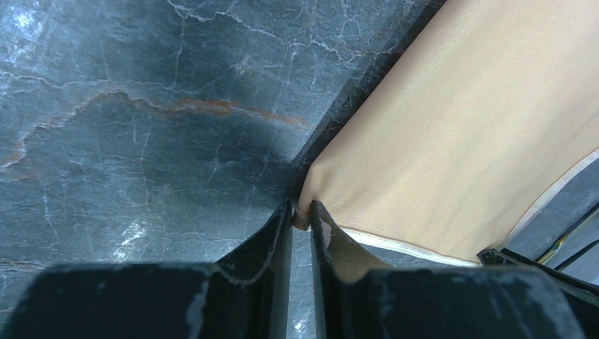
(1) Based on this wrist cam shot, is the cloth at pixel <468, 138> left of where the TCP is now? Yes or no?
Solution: no
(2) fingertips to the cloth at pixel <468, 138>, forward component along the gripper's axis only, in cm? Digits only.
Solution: 5
